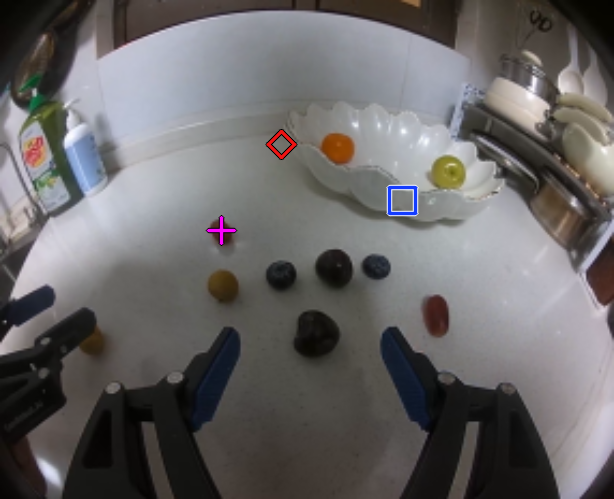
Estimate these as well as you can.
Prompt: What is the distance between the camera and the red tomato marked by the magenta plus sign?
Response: 196 mm

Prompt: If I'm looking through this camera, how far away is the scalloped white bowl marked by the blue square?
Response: 180 mm

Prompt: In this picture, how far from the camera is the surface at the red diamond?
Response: 351 mm

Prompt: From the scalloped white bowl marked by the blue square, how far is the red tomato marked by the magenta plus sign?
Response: 156 mm

